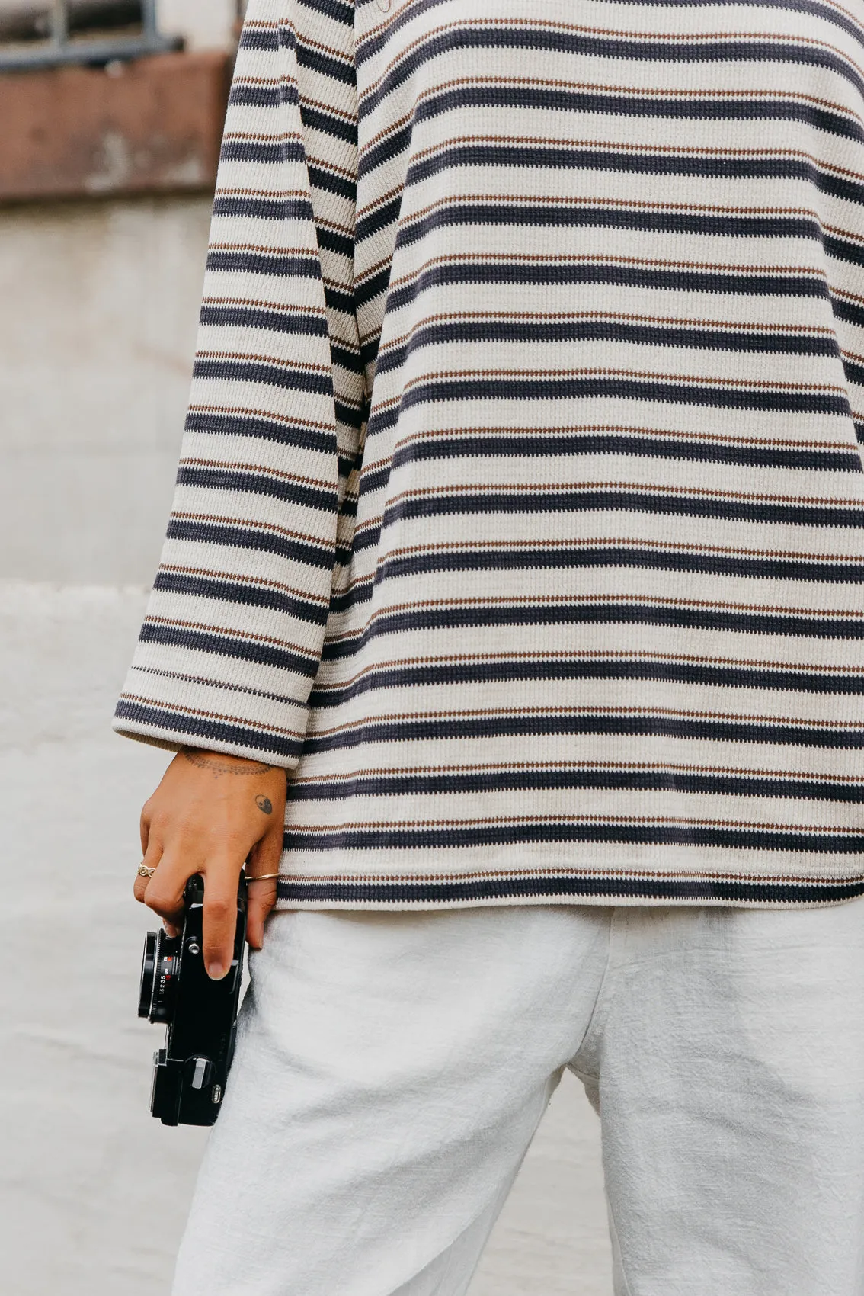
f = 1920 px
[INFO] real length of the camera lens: 4.5 centimetres
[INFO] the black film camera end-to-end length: 12.7 centimetres
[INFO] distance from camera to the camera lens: 97.7 centimetres
